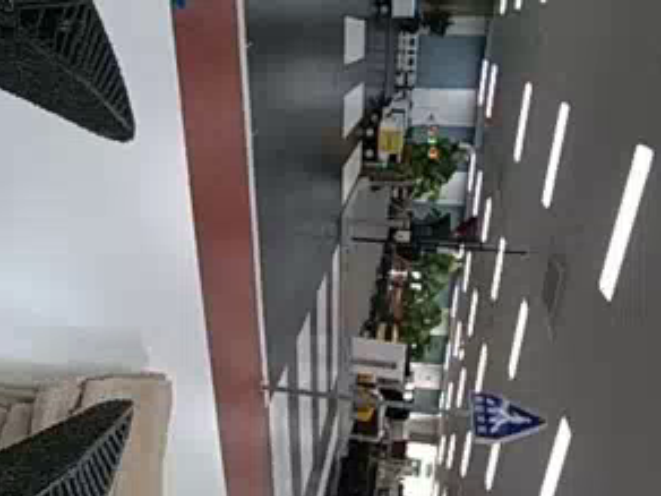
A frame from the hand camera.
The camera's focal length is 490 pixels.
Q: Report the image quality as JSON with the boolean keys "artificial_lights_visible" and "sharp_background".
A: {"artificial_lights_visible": true, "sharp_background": false}
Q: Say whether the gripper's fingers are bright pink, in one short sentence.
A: No, the gripper's fingers are black.
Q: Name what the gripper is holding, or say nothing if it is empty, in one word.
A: Nothing
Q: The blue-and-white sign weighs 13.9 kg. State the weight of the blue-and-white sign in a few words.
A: 13.9 kg
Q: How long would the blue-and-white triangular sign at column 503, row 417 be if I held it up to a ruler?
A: 0.44 m.
